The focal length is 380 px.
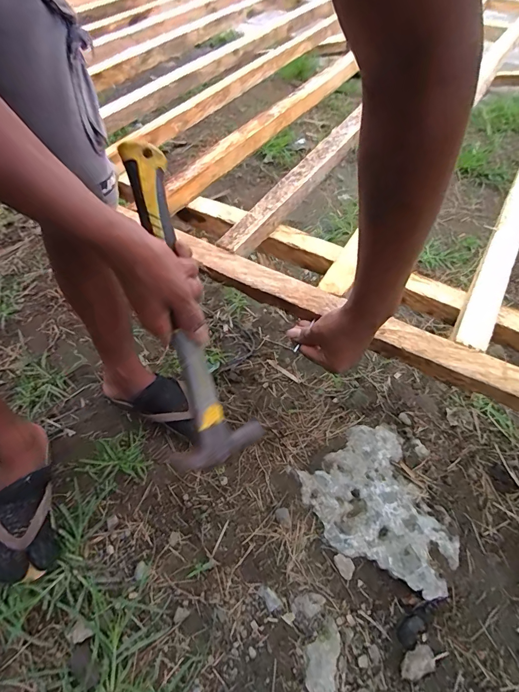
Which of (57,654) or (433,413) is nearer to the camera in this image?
(57,654)

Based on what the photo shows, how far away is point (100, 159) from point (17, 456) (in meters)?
0.457

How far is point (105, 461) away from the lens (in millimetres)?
676

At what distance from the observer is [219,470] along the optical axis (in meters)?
0.686

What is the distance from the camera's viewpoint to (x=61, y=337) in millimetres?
861

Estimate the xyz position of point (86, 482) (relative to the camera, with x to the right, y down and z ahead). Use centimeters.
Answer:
(-30.5, 24.1, 66.1)

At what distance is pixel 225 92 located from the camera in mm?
989

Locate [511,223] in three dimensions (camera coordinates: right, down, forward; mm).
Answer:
(418, -203, 624)

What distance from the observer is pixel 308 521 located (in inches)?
24.99

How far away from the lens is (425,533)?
2.016ft

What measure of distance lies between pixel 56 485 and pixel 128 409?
0.178m

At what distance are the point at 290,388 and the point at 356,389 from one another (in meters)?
0.142

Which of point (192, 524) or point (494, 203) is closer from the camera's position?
point (192, 524)

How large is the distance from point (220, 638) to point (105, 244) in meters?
0.573

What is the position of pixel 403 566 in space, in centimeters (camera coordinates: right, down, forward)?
(22.3, 34.2, 58.0)

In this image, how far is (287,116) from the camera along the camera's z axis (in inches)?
36.87

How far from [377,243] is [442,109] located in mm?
109

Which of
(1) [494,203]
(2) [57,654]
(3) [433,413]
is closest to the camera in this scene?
(2) [57,654]

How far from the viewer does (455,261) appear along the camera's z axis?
105.3 cm

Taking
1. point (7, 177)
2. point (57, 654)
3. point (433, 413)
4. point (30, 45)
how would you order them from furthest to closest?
point (433, 413) > point (57, 654) > point (30, 45) > point (7, 177)

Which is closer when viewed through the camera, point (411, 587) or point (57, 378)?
point (411, 587)

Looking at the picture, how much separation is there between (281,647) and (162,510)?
0.894 feet

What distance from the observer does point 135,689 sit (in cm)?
51.4
